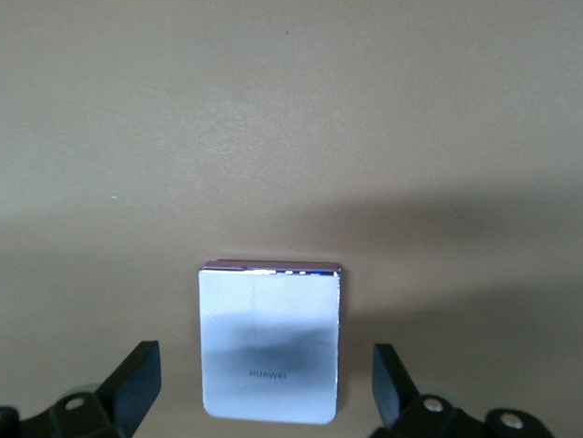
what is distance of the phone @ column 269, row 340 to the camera 18.8 cm
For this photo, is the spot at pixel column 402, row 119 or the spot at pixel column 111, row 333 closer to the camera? the spot at pixel column 402, row 119
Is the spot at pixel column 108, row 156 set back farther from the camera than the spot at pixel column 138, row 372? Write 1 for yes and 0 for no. 1
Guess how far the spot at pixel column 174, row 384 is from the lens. 21.8 cm
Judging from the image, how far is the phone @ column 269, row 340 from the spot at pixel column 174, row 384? 7.6 cm
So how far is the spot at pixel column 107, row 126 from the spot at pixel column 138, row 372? 14.0 cm
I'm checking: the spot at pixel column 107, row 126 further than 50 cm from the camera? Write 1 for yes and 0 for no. 0
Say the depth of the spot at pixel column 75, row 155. 21.0 cm
